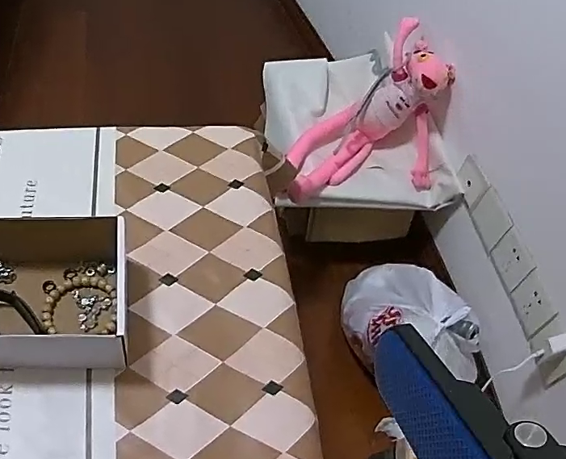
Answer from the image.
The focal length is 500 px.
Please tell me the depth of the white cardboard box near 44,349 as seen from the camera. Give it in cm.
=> 35.9
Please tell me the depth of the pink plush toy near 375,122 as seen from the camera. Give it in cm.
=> 98.6
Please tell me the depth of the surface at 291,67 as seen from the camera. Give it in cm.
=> 113.5
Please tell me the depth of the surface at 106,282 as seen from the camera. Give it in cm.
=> 44.8
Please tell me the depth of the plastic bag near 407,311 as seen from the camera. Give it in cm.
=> 83.1
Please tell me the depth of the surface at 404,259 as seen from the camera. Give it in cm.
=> 107.7
